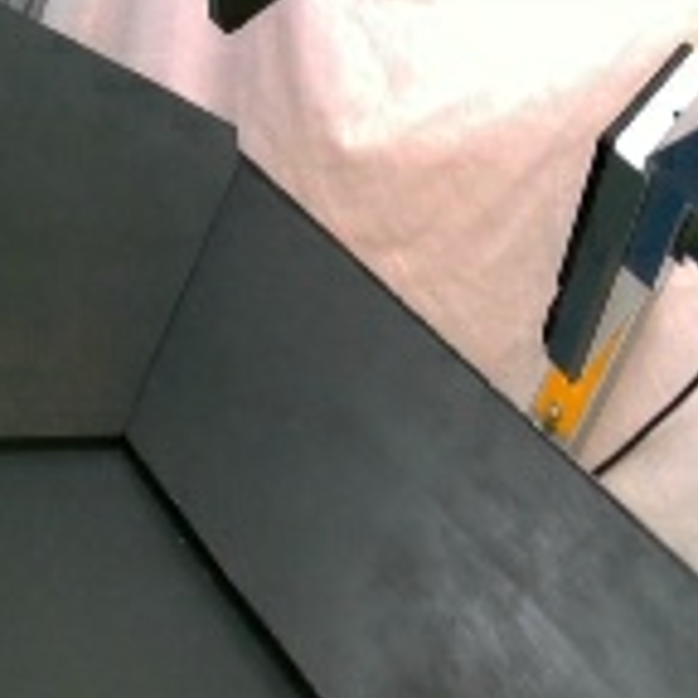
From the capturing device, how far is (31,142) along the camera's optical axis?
1.547 ft

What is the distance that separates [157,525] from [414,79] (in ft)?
1.20

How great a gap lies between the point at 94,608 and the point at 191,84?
514 mm

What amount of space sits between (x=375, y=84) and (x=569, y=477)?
0.33m

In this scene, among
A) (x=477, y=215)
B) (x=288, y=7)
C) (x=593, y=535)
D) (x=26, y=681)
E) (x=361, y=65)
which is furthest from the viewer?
(x=288, y=7)

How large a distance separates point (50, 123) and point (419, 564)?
31.5 centimetres

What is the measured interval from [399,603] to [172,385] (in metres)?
0.20

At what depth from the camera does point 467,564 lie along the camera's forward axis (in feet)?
1.54

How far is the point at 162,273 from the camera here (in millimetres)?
559

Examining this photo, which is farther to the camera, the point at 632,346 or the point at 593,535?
the point at 632,346

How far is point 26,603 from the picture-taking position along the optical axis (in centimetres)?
37.0

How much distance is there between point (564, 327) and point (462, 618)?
1.148 feet

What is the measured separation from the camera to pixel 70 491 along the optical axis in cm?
45.3

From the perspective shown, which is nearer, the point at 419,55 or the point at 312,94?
the point at 419,55

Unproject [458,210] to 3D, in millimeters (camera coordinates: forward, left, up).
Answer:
(640, -92, 88)

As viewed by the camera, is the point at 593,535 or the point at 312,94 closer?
the point at 593,535

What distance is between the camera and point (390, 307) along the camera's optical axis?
0.56 metres

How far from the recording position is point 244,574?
46.5cm

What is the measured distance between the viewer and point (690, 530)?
1.817 ft

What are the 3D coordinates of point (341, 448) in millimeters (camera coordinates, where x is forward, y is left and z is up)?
(507, 5, -49)

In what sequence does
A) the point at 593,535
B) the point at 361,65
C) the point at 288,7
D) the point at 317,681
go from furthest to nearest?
the point at 288,7 → the point at 361,65 → the point at 593,535 → the point at 317,681

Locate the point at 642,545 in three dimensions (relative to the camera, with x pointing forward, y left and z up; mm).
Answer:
(476, -182, -91)

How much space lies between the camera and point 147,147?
55.8cm
